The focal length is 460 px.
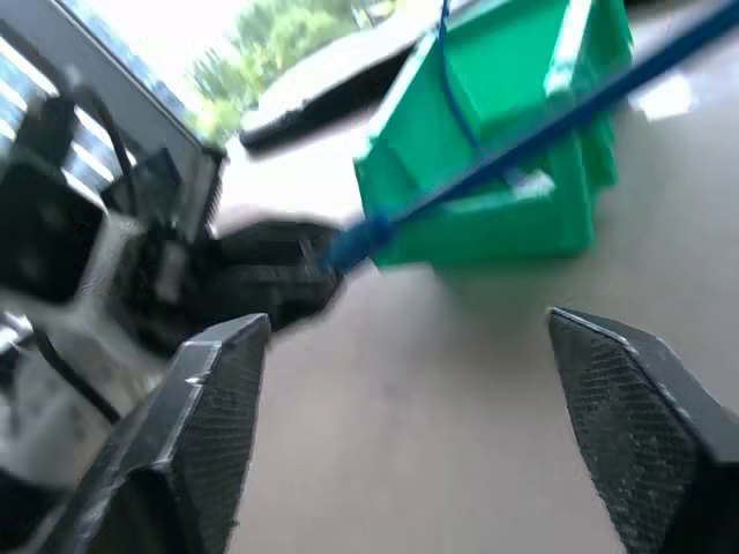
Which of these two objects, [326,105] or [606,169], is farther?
[326,105]

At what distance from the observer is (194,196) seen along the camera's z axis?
0.603 ft

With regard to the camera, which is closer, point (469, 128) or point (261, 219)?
point (261, 219)

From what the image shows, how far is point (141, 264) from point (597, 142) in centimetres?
20.5

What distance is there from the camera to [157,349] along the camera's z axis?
0.593 feet

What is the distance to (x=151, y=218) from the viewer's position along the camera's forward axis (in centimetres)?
18.1

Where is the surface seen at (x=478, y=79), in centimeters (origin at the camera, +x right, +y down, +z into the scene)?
(7.9, -13.5, 30.8)

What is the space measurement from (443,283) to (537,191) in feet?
0.271

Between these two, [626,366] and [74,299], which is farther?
[74,299]

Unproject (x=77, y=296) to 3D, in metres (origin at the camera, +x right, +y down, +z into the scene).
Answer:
(-0.105, 0.007, 0.166)

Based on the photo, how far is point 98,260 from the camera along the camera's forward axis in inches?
6.71

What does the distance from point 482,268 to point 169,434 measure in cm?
21.5

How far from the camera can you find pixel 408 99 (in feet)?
0.886

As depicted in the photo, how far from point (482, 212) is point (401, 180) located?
0.197 feet

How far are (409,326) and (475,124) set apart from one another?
0.496 ft

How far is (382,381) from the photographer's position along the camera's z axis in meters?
0.245

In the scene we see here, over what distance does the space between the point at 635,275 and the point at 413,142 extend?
0.457 ft

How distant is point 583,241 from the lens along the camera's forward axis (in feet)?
0.660

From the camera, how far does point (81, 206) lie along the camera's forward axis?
167 mm

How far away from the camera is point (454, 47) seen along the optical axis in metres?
0.307

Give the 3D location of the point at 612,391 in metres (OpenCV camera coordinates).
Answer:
(0.042, 0.019, 0.076)

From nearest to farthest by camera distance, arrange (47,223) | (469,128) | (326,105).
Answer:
(47,223)
(469,128)
(326,105)

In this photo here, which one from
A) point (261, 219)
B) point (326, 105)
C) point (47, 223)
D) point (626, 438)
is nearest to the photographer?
point (626, 438)
